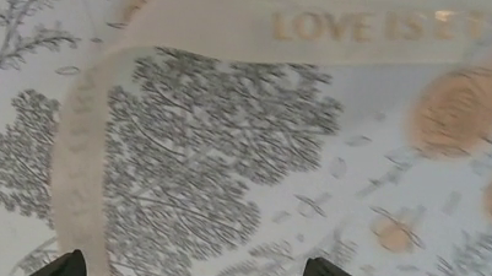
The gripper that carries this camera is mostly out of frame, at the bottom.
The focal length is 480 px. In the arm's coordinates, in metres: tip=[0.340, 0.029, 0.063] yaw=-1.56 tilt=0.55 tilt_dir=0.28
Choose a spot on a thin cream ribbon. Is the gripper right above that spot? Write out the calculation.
Thin cream ribbon: at (243, 27)
Going straight down, the gripper lands at: (215, 211)
Error right in the image ≈ 0.009 m
Error up in the image ≈ 0.071 m
Image right, in the arm's axes = (cos(yaw), sin(yaw)) = (cos(-1.56), sin(-1.56)) = (0.011, -1.000)
Image up, in the arm's axes = (-sin(yaw), cos(yaw)) = (1.000, 0.011)
Move = error right × image right + error up × image up = 0.009 × (0.011, -1.000) + 0.071 × (1.000, 0.011) = (0.071, -0.008) m
Target = tip + move = (0.340, 0.029) + (0.071, -0.008) = (0.411, 0.021) m
Length of the move = √(0.071² + (-0.008)²) = 0.071 m
Lined up (within 0.02 m)? 0.071 ≥ 0.02, so no
